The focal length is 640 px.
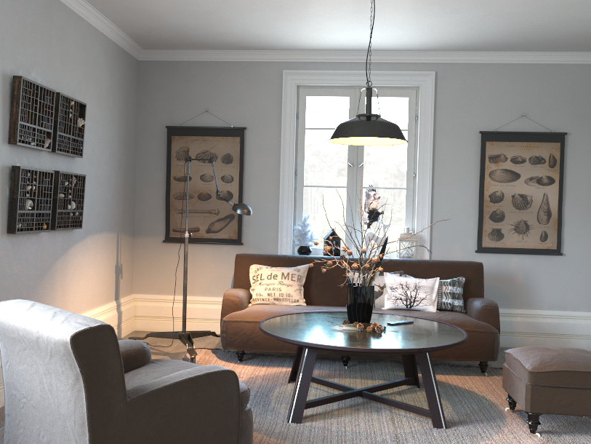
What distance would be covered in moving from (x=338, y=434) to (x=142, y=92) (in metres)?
4.10

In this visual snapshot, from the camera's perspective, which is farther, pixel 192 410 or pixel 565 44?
pixel 565 44

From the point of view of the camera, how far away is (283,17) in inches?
201

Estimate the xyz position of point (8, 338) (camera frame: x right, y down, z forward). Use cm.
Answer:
(-118, 48, 263)

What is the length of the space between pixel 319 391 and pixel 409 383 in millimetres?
635

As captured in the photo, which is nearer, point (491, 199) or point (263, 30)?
point (263, 30)

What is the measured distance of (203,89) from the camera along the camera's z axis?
6262 mm

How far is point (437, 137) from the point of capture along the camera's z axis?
6120 millimetres

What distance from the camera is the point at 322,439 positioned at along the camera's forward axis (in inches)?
134

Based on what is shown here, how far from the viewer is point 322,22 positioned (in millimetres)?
5194

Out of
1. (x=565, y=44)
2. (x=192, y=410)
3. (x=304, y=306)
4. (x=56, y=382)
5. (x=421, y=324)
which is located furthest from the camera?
(x=565, y=44)

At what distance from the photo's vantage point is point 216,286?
6.28m

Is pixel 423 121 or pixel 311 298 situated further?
pixel 423 121

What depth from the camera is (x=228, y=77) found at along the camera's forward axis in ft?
20.5

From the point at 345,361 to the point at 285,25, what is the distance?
2.75 m

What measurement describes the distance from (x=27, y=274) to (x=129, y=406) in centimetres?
216

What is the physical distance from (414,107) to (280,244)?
6.00ft

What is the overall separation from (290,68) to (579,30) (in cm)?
253

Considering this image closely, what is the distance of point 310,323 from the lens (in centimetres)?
419

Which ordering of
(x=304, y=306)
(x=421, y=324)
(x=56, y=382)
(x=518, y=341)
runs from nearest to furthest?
(x=56, y=382) < (x=421, y=324) < (x=304, y=306) < (x=518, y=341)

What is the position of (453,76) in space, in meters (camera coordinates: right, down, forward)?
(1.49, -1.37, 6.10)

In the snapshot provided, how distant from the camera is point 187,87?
6.28 metres

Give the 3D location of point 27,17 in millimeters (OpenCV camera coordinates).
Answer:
(-1705, -1296, 4060)
